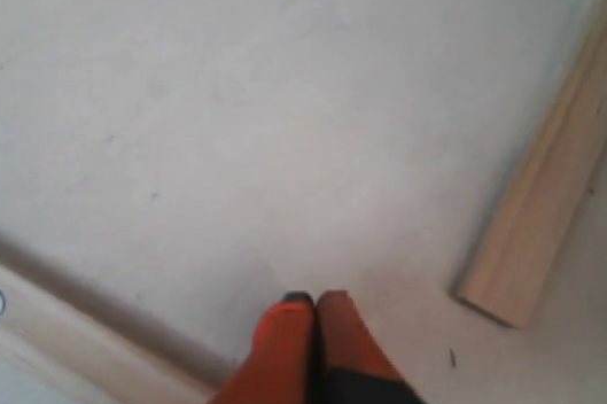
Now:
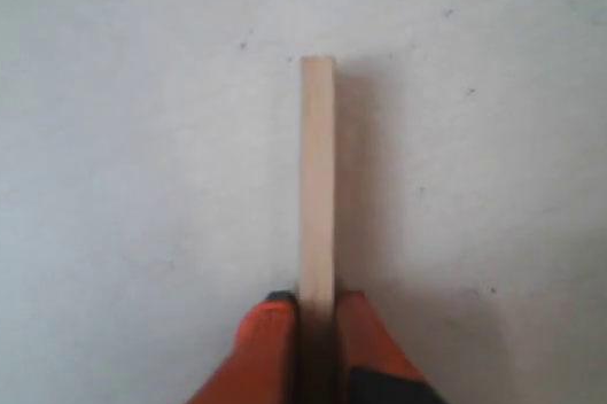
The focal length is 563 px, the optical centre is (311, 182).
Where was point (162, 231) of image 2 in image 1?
out of view
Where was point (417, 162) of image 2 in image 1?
[140, 270]
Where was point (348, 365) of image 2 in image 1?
on the gripper
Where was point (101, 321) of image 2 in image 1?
out of view
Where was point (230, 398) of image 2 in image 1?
on the gripper
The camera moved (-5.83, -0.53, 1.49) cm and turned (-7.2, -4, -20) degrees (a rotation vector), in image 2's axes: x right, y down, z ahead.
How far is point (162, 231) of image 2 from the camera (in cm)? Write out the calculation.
In image 1: out of view, so can't triangulate
Depth ≈ 12.5 cm
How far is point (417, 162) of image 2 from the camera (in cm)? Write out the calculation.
In image 1: (140, 270)
Lens distortion: small
Corrected for the turn = (140, 270) rotated by (7.2, 4, 20) degrees = (175, 144)
Disparity in x = 175 − 417 = -242 px
Pixels from centre = 175 − 311 = -136 px
Depth = (focal length × move right − pixels from centre × move ahead) / disparity = (563 × (-5.83) − (-136) × 1.49) / (-242) = (-3282.29 − (-202.64)) / (-242) = -3079.65 / (-242) = 12.7 cm
